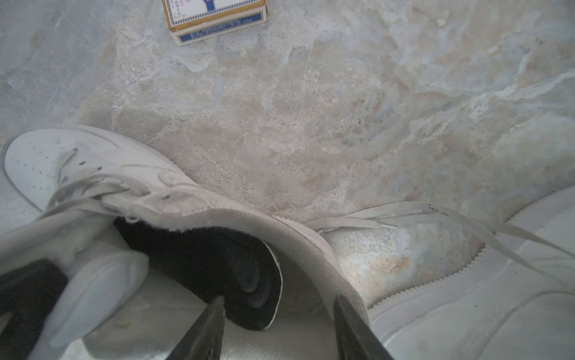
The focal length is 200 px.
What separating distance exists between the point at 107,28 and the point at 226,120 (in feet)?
0.488

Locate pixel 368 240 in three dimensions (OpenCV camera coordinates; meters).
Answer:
(0.087, 0.045, 0.195)

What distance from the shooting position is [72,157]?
4.97 inches

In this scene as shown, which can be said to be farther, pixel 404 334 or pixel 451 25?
pixel 451 25

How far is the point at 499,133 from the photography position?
0.627 ft

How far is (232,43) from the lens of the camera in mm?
196

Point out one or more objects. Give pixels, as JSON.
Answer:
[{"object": "black insole", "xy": [218, 262]}]

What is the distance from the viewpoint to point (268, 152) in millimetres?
197

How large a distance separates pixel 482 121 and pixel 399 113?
7.8 centimetres

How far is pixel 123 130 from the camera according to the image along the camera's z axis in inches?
8.03

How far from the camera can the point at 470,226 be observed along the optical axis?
0.192m

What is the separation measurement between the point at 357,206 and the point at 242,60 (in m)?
0.173

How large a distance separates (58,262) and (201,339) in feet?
0.232

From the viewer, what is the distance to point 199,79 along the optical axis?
19.8 centimetres

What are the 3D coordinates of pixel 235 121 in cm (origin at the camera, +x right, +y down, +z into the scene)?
(-4.2, -6.3, 19.7)

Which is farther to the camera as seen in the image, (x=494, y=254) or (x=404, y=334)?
(x=494, y=254)

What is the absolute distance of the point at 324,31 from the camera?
0.194 meters
